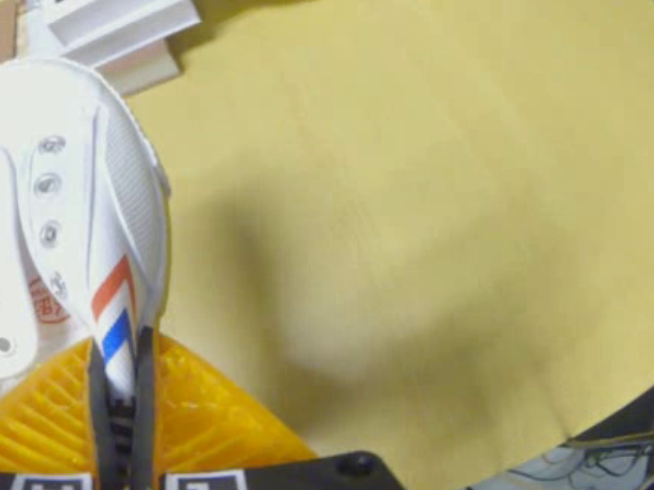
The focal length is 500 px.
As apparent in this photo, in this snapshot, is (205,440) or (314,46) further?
(314,46)

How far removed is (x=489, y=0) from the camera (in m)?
0.444

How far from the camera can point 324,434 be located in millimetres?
330

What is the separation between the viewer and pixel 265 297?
36.9 cm

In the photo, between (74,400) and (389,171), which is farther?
(389,171)

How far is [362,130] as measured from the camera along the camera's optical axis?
41.0 centimetres

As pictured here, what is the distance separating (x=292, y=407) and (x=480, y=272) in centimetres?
17.0

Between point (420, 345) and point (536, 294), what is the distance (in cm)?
9.8

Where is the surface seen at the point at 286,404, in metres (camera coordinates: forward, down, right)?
(0.339, 0.129, -0.019)

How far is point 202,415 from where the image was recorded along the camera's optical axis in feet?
0.362

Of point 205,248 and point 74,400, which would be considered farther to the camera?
point 205,248

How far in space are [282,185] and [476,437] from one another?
27.5 centimetres

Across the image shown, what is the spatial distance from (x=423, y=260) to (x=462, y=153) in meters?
0.106

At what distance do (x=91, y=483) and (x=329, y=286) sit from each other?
29.9 cm

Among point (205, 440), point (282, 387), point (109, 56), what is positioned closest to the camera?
point (205, 440)

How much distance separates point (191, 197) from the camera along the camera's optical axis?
400 millimetres

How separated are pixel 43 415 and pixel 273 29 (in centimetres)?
46.1

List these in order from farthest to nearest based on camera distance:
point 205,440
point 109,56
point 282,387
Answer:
1. point 109,56
2. point 282,387
3. point 205,440

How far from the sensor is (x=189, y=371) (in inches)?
5.04

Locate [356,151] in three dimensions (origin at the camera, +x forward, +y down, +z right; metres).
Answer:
(0.405, -0.085, 0.026)

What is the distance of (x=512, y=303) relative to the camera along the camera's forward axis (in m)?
0.352

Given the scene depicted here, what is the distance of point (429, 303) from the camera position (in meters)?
0.360

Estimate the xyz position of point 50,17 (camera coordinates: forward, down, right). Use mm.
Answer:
(336, -226, -228)
